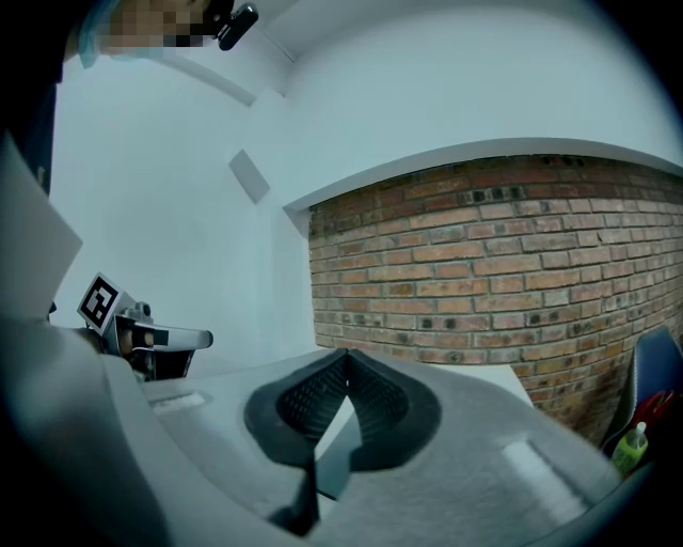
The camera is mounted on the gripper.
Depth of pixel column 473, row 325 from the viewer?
Estimated at 42 cm.
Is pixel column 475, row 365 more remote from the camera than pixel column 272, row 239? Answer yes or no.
No.
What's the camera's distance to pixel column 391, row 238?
Pixel column 391, row 238 sits about 58 cm away.
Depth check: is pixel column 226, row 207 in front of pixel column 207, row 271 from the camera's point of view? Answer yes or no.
No.
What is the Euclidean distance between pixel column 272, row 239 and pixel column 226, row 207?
~26 cm
